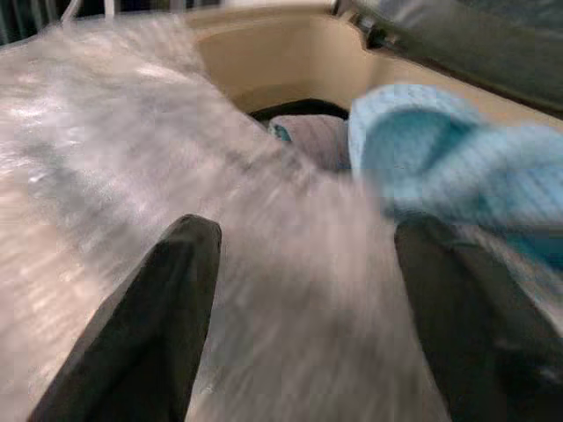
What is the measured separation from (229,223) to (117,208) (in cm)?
3.9

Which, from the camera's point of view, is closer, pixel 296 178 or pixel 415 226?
pixel 415 226

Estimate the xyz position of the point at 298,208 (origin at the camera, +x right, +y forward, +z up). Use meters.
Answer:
(0.005, 0.115, -0.001)

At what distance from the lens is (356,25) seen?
45.9 centimetres

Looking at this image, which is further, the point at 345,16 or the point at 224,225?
the point at 345,16

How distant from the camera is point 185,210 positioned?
113 millimetres

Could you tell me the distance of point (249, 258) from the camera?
103 mm

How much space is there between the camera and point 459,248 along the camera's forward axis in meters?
0.073

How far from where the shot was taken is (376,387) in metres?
0.085

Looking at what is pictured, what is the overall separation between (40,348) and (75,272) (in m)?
0.022

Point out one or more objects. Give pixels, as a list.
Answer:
- grey garment [308, 141]
- blue cloth [457, 168]

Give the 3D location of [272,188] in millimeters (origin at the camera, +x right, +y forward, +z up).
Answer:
(-3, 120, 6)

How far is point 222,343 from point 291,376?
0.019 meters

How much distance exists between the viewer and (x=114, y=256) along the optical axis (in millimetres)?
111

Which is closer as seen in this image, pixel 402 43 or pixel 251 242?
pixel 251 242

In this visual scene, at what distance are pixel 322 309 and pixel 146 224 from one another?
6.1 centimetres

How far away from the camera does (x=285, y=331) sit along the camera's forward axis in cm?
9.2

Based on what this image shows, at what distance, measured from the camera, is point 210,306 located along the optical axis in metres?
0.082
